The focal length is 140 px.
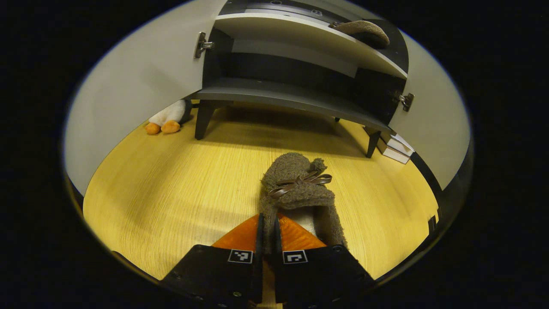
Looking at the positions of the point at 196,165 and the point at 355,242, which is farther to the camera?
the point at 196,165

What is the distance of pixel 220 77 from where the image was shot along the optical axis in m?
0.339

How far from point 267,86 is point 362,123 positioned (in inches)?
9.34

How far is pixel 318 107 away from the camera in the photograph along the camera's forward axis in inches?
9.02

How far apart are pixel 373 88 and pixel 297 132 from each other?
13.06 inches

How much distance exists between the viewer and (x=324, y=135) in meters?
0.417

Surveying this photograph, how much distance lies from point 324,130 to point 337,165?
0.629ft

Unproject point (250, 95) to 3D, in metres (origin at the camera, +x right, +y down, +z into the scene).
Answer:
(-0.039, -0.115, 0.207)

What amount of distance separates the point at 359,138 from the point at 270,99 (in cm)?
40.4

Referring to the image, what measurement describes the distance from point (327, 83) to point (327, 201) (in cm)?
47.9

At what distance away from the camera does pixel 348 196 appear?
233mm

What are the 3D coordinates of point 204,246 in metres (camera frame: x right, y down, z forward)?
(-0.046, 0.068, 0.063)

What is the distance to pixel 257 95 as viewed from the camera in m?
0.210

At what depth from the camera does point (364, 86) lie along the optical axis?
35.5 centimetres

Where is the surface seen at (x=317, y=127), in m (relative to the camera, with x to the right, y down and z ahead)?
(0.153, -0.116, 0.454)

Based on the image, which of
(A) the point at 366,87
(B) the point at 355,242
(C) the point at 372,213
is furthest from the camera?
(A) the point at 366,87

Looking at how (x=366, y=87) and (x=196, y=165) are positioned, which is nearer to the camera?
(x=196, y=165)

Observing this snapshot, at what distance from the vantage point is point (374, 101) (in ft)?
1.071

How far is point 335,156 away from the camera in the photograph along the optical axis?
33.5 centimetres

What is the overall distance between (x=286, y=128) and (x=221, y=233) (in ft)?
1.155

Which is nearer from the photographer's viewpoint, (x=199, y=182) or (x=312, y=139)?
(x=199, y=182)

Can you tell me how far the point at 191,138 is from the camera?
0.296 metres

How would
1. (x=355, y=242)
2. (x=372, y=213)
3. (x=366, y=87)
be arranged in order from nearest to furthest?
(x=355, y=242) < (x=372, y=213) < (x=366, y=87)
